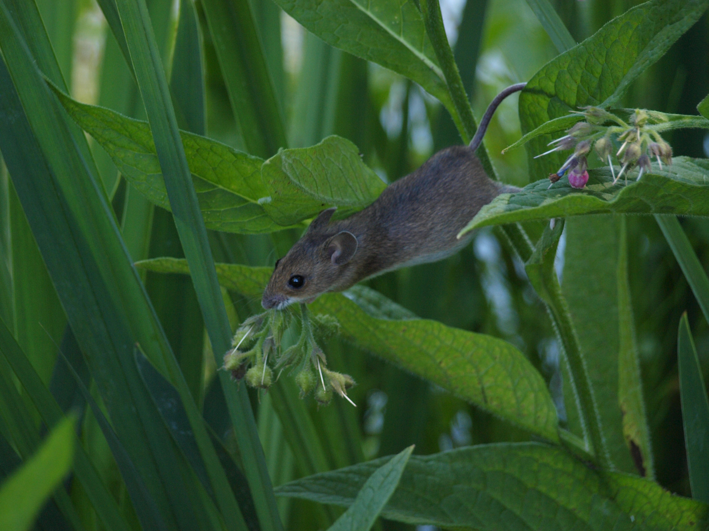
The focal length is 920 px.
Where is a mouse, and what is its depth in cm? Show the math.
Pixel: (391, 225)
Edge pixels: (263, 306), (525, 85)
Apparent size = √((525 − 263)² + (306 − 85)²) = 343 px
Real size ≈ 12.9 cm
Depth = focal length × real size ÷ apparent size = 920 × 12.9 ÷ 343 = 34.6 cm
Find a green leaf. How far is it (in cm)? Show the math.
Pixel: (422, 352)
Edge pixels: (142, 261), (553, 403)
Apparent size = √((553 − 142)² + (403 − 261)²) = 435 px
Real size ≈ 15.0 cm
Depth = focal length × real size ÷ apparent size = 920 × 15.0 ÷ 435 = 31.7 cm
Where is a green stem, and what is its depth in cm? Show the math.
Pixel: (566, 344)
Edge pixels: (517, 223), (609, 467)
Apparent size = √((609 − 517)² + (467 − 223)²) = 261 px
Real size ≈ 8.8 cm
Depth = focal length × real size ÷ apparent size = 920 × 8.8 ÷ 261 = 31.0 cm
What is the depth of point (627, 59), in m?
0.266
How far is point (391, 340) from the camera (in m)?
0.310
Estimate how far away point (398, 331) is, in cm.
30.5
